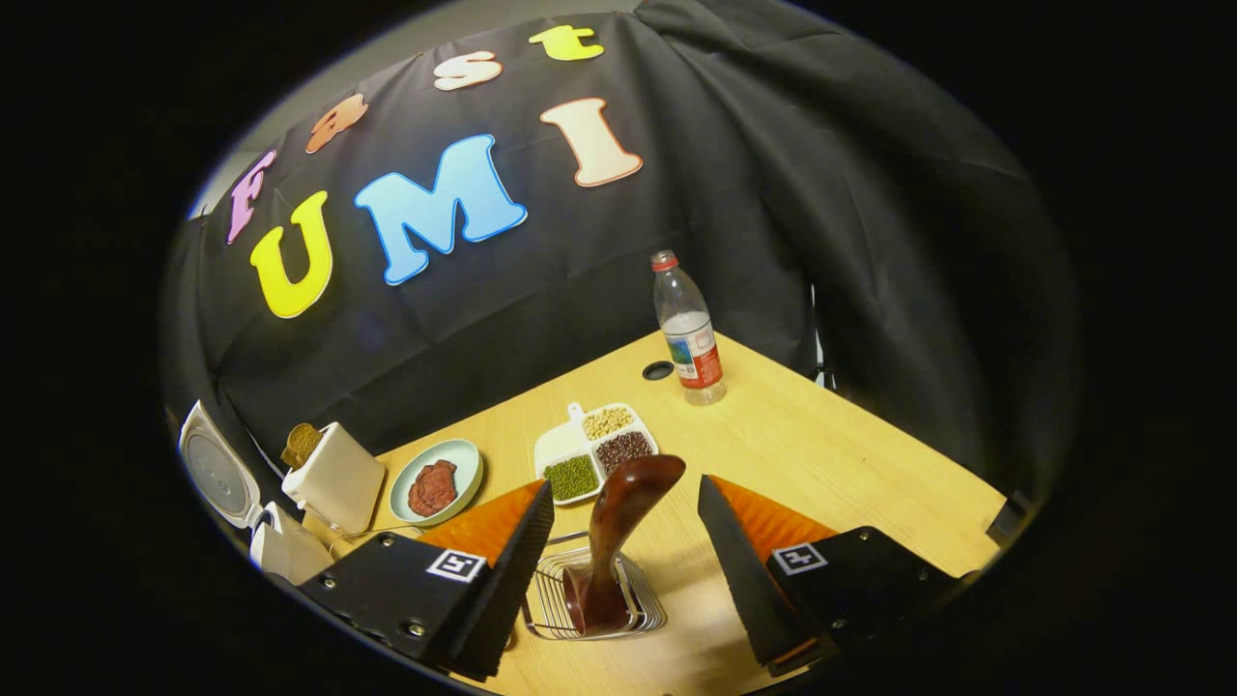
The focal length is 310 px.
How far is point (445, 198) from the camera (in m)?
0.534
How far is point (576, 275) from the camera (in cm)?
67.4
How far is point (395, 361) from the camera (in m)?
0.615
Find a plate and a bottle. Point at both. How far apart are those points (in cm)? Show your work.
Plate: pixel (457, 450), depth ≈ 46.7 cm
Bottle: pixel (680, 307), depth ≈ 34.2 cm
Difference across the image ≈ 43.3 cm
Depth difference = 46.7 - 34.2 = 12.5 cm
Straight-line distance = √(difference across the image² + depth difference²) = √(43.3² + 12.5²) = 45.1 cm
